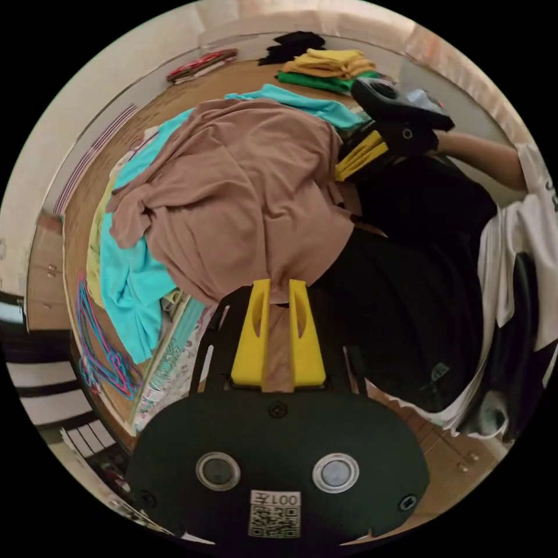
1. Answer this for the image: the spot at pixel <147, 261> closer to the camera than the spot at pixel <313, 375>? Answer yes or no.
No
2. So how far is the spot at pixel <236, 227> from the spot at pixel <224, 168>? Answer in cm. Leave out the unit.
12.5
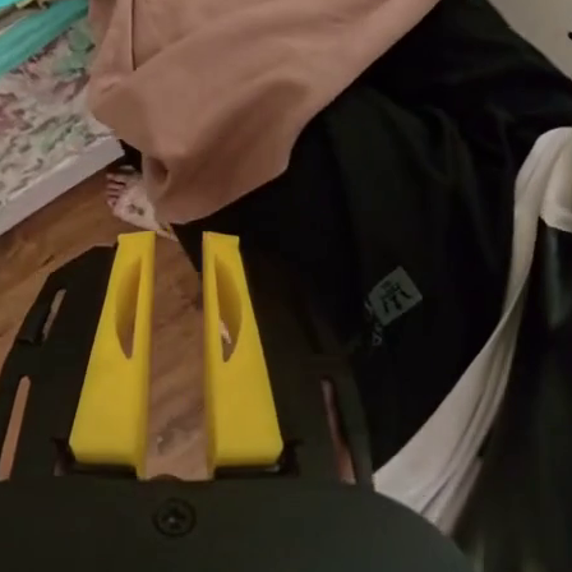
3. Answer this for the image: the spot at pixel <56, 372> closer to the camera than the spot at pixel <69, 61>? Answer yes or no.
Yes
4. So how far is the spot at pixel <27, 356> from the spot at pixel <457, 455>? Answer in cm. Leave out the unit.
21.7
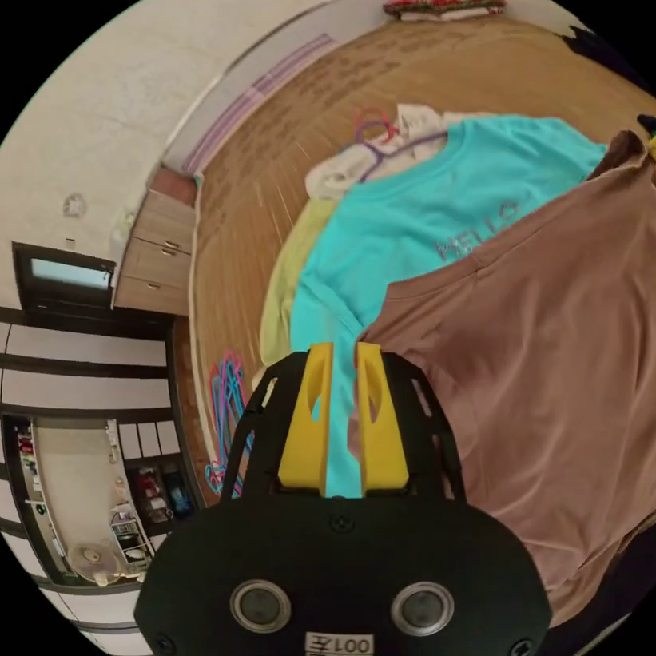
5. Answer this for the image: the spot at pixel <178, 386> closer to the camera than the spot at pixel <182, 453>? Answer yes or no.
No
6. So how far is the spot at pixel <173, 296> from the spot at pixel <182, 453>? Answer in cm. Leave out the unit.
166.6
